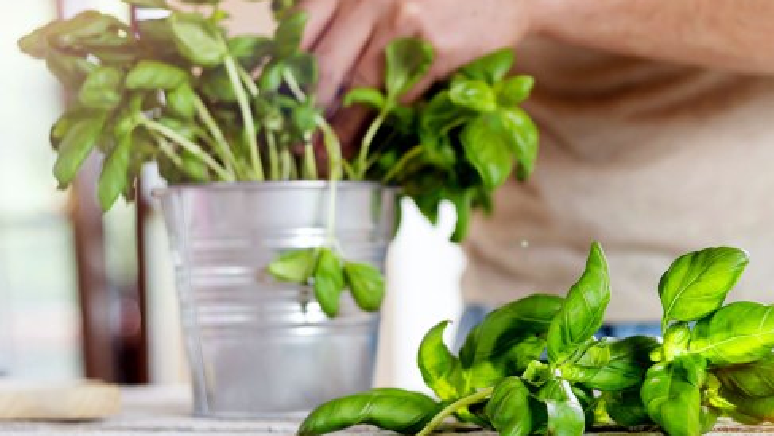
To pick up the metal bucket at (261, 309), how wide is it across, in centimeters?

roughly 13.1 centimeters

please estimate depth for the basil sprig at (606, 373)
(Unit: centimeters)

roughly 88.4 centimeters

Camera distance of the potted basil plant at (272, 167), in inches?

roughly 44.8 inches

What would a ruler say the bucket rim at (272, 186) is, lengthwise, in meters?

roughly 0.141 meters

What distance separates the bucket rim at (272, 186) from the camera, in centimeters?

roughly 110.5 centimeters

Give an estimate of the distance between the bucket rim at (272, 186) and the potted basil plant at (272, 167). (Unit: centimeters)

roughly 3.4 centimeters

